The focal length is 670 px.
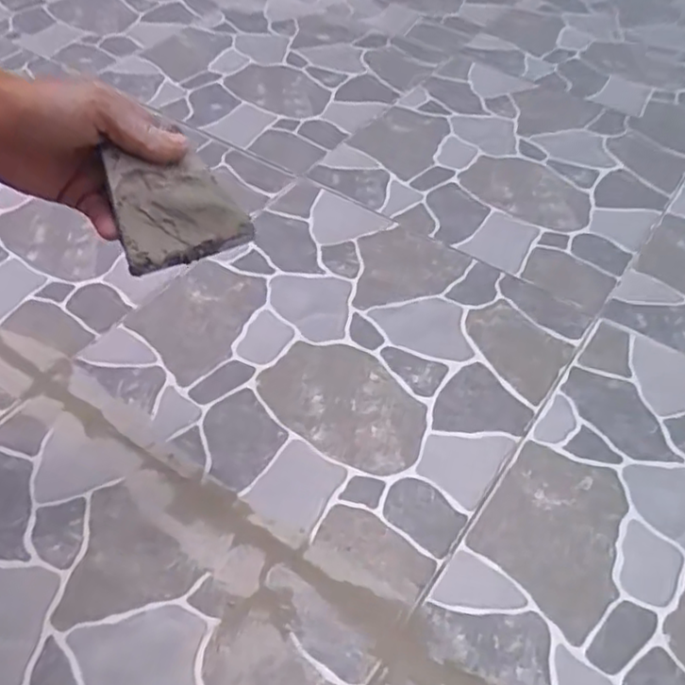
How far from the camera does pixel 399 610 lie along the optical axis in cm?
52.1

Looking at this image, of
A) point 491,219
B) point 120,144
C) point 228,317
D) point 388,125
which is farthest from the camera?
point 388,125

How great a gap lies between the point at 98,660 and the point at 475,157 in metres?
0.718

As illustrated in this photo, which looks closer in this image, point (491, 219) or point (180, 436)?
point (180, 436)

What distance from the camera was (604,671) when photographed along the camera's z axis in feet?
1.631

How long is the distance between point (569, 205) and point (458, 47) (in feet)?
1.257

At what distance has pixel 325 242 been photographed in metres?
0.783

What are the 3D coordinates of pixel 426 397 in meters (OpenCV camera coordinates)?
(0.081, 0.053, 0.649)

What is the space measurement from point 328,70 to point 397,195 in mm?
300

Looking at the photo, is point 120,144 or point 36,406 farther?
point 36,406

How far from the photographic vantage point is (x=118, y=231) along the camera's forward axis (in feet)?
1.419

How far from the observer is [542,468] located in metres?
0.607

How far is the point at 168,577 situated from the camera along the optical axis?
1.749 feet

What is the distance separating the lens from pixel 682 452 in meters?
0.624

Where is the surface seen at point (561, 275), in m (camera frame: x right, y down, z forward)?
(0.249, -0.076, 0.763)

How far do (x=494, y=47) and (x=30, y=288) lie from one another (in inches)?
31.39

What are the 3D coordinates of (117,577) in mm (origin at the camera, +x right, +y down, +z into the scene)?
(-178, 186, 532)

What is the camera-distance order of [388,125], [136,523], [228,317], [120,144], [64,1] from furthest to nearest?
[64,1]
[388,125]
[228,317]
[136,523]
[120,144]

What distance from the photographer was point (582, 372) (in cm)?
68.2

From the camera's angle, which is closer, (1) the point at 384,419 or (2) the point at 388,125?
(1) the point at 384,419

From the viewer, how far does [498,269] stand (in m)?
0.772

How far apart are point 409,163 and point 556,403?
39.3 cm

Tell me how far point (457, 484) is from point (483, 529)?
44mm
